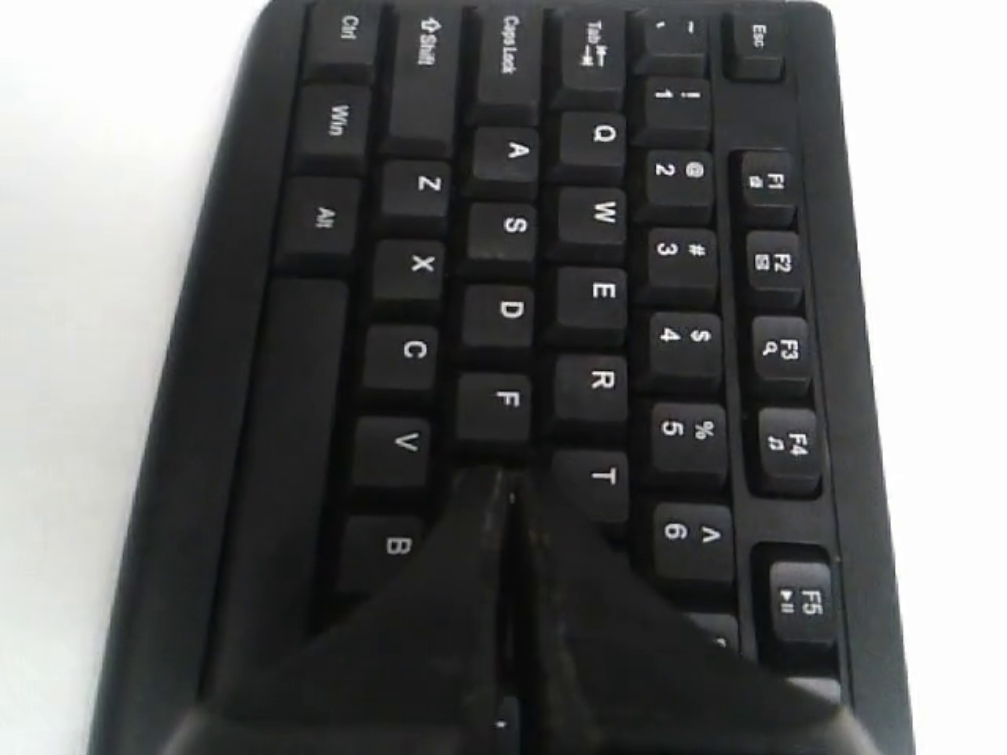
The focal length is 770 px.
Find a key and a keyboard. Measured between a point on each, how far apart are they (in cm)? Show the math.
Key: at (317, 243), depth ≈ 16.2 cm
Keyboard: at (515, 235), depth ≈ 16.3 cm
Gap across the image ≈ 4.2 cm
Depth gap = 16.3 - 16.2 = 0.1 cm
Straight-line distance = √(gap across the image² + depth gap²) = √(4.2² + 0.1²) = 4.2 cm
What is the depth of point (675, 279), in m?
0.16
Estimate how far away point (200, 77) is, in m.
0.20
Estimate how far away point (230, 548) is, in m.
0.14
